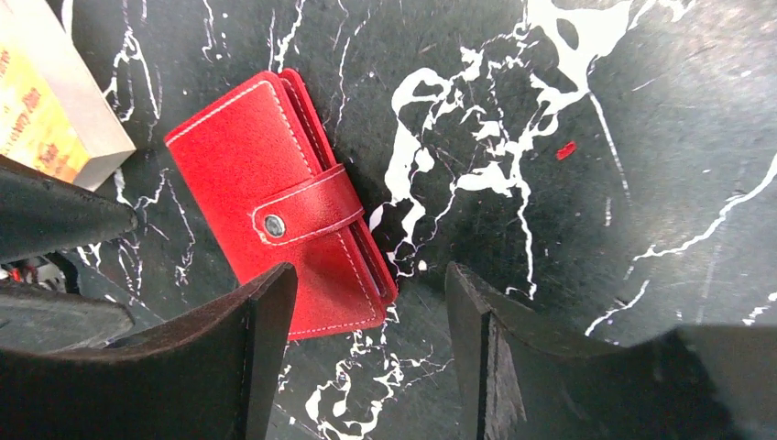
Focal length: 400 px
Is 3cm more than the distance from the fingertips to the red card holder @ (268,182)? no
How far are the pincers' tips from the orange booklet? roughly 17.8cm
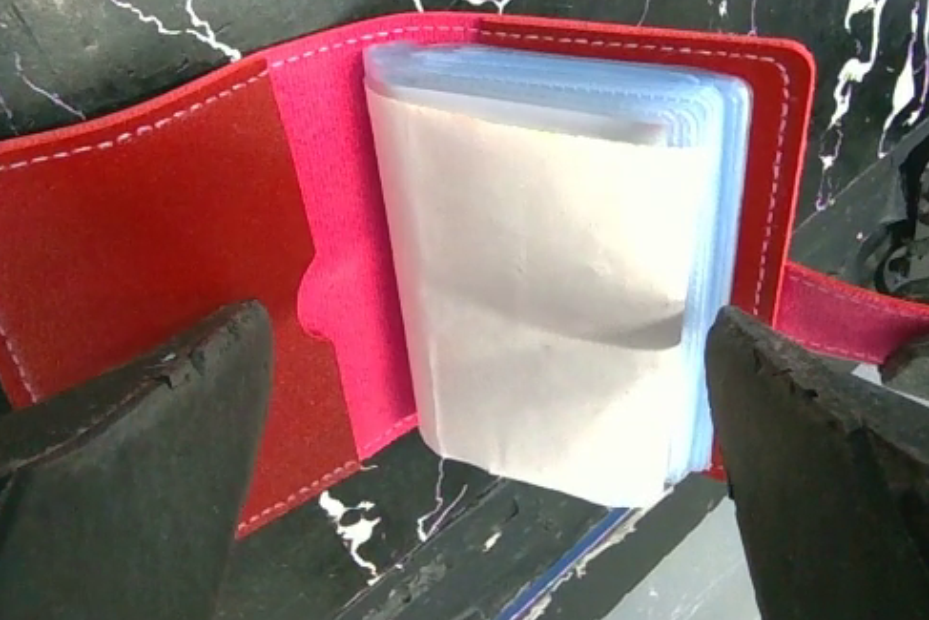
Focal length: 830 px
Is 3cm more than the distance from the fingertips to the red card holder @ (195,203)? no
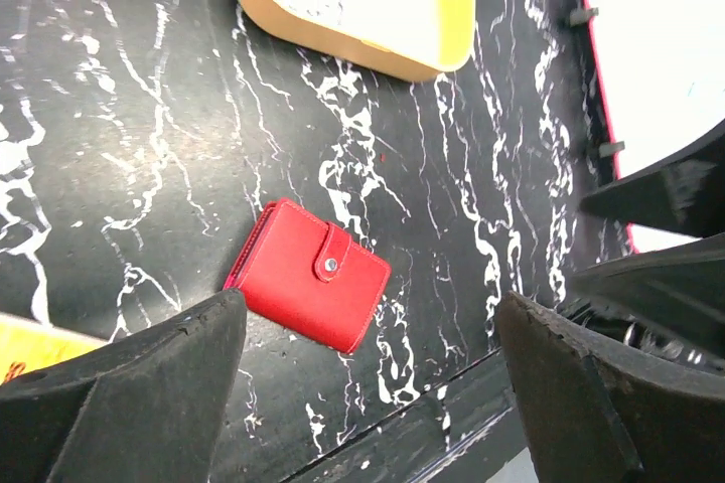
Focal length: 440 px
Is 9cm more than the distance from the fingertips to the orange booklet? no
